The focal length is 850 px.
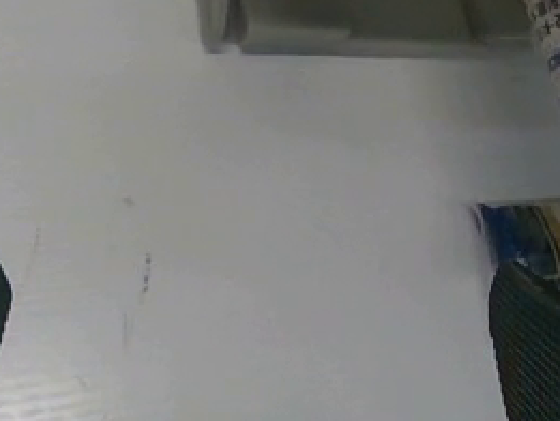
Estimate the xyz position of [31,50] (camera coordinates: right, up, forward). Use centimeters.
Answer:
(-12.7, 8.2, 42.6)

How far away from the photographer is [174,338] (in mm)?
398

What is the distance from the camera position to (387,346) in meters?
0.424

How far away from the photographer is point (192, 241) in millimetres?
415

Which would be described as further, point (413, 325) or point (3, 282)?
point (413, 325)

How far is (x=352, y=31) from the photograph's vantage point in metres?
0.463

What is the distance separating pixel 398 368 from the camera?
1.385 ft

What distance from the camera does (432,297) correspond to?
43.9cm

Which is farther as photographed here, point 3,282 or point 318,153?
point 318,153

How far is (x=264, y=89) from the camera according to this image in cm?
45.3

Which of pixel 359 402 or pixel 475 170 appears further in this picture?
pixel 475 170

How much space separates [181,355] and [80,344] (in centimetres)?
4.7

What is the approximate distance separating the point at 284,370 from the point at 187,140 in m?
0.125

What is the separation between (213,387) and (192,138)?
0.125 m

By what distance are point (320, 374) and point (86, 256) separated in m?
0.125

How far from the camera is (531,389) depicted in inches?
4.86

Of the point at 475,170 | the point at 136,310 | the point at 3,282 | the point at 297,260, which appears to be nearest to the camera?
the point at 3,282

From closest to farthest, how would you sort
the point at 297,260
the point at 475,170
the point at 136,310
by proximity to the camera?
1. the point at 136,310
2. the point at 297,260
3. the point at 475,170

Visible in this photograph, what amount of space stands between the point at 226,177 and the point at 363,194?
0.243 feet

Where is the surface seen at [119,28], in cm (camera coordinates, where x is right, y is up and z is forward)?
(-8.5, 9.6, 44.2)

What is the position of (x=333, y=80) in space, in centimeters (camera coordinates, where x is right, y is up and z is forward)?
(3.0, 7.2, 46.5)

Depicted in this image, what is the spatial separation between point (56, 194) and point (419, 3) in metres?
0.235

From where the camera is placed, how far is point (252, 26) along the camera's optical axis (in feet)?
1.437
